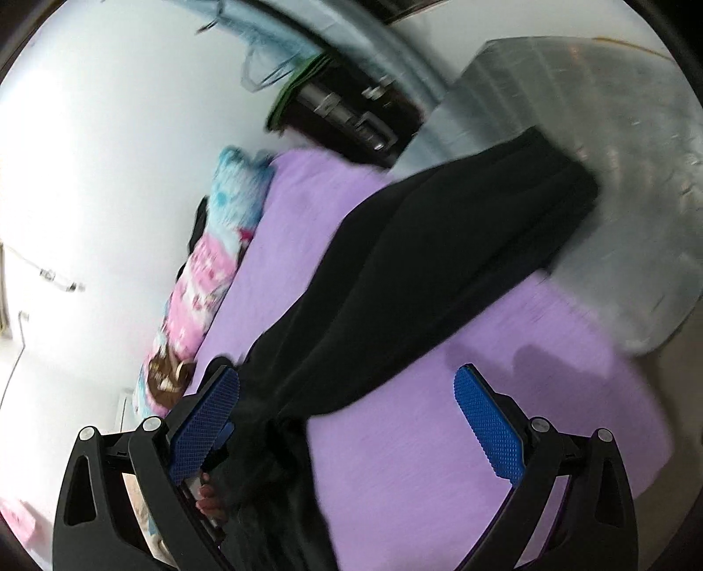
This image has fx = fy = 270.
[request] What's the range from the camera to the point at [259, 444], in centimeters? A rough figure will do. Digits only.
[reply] 36
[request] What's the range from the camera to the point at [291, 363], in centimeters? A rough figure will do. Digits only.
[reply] 37
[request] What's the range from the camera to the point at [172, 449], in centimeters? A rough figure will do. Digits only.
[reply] 6
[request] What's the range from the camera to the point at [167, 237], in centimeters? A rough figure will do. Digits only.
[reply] 117
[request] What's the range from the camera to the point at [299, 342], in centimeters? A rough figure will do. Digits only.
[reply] 35
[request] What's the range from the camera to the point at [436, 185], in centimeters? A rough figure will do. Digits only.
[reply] 21
